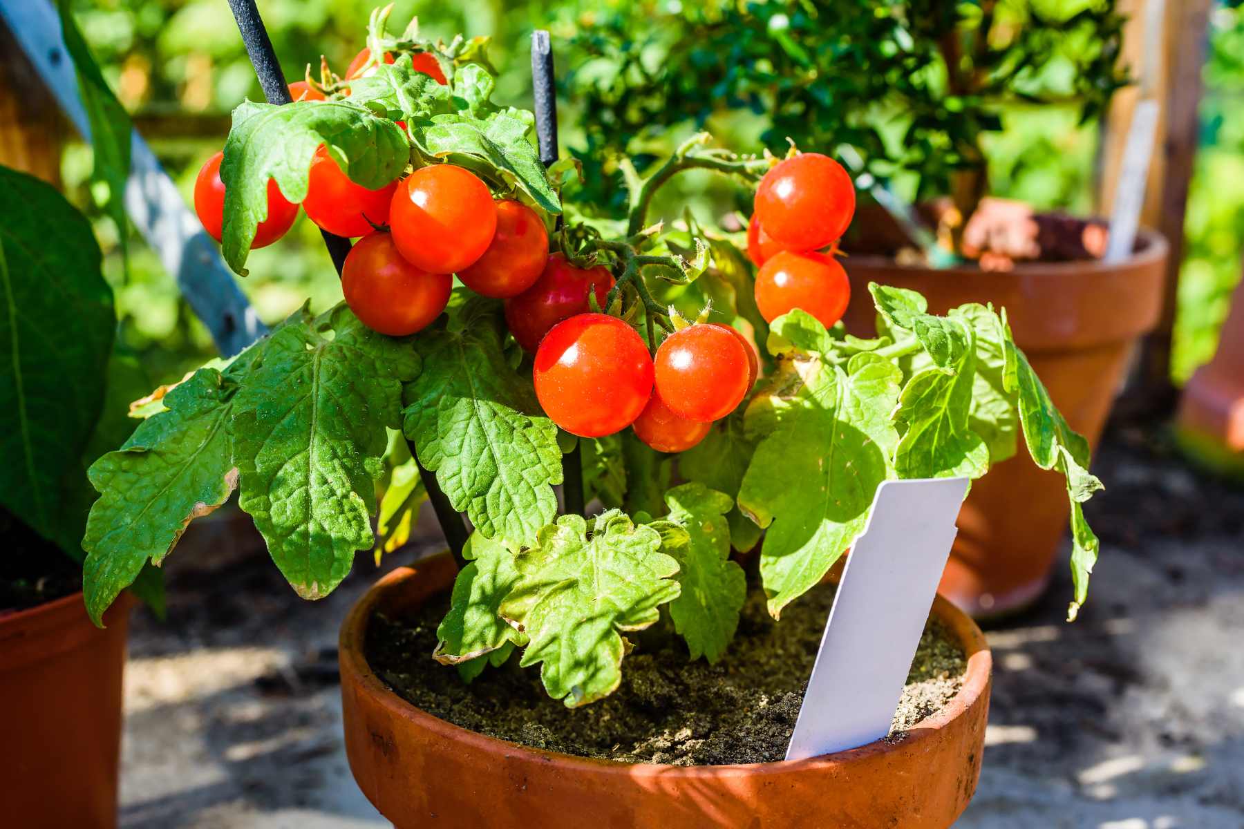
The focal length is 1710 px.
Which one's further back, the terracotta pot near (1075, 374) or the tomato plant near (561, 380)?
The terracotta pot
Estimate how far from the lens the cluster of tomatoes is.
~19.1 inches
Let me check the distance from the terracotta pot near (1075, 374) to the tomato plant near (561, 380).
~18.9 inches
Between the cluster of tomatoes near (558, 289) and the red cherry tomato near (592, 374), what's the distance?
~1.6 inches
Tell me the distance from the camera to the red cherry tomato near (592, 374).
~17.8 inches
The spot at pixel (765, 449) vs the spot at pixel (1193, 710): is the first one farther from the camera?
No
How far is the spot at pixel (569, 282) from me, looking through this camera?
~19.1 inches
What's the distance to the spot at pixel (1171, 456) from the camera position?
~47.7 inches
